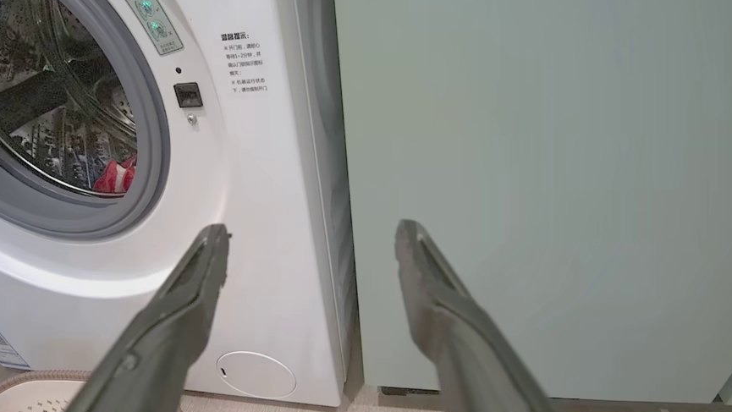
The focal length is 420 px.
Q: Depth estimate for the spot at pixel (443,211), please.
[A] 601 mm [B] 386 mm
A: [B]
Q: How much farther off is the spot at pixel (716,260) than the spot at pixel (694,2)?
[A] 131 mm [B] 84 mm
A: [A]
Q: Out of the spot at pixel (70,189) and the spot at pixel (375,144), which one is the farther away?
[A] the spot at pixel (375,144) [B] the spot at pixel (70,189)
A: [B]
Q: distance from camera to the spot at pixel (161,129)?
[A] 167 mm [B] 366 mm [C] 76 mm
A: [B]
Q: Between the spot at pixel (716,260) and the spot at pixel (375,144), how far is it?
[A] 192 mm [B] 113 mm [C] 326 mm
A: [C]
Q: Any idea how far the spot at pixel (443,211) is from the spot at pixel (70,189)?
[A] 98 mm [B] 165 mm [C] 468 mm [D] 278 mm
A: [C]
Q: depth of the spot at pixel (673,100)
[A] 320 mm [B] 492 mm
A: [A]
